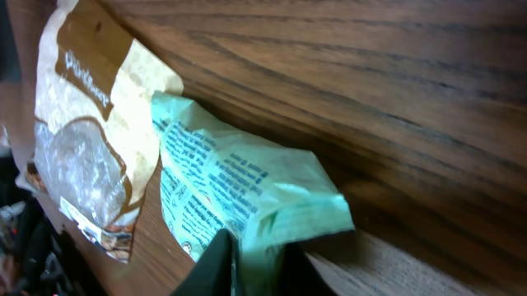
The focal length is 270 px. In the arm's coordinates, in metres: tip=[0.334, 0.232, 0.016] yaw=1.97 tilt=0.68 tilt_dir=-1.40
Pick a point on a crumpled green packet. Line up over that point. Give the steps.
Crumpled green packet: at (239, 181)
Spot straight below the gripper: (299, 214)
Gap right in the picture ≈ -0.006 m
Gap up in the picture ≈ 0.025 m
Picture right, in the arm's axes = (cos(yaw), sin(yaw)) = (cos(1.97), sin(1.97)) = (-0.389, 0.921)
Picture up, in the arm's axes = (-sin(yaw), cos(yaw)) = (-0.921, -0.389)
Move = gap right × picture right + gap up × picture up = -0.006 × (-0.389, 0.921) + 0.025 × (-0.921, -0.389) = (-0.021, -0.015) m
Target = tip + move = (0.334, 0.232) + (-0.021, -0.015) = (0.313, 0.217) m
Length of the move = √((-0.021)² + (-0.015)²) = 0.026 m
Lined up already (within 0.02 m)? 0.026 ≥ 0.02, so no
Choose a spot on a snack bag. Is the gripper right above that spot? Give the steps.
Snack bag: at (82, 131)
Spot straight below the gripper: (299, 214)
Gap right in the picture ≈ -0.178 m
Gap up in the picture ≈ 0.014 m
Picture right, in the arm's axes = (cos(yaw), sin(yaw)) = (cos(1.97), sin(1.97)) = (-0.389, 0.921)
Picture up, in the arm's axes = (-sin(yaw), cos(yaw)) = (-0.921, -0.389)
Move = gap right × picture right + gap up × picture up = -0.178 × (-0.389, 0.921) + 0.014 × (-0.921, -0.389) = (0.056, -0.169) m
Target = tip + move = (0.334, 0.232) + (0.056, -0.169) = (0.390, 0.063) m
Length of the move = √(0.056² + (-0.169)²) = 0.178 m
Lined up (within 0.02 m)? 0.178 ≥ 0.02, so no
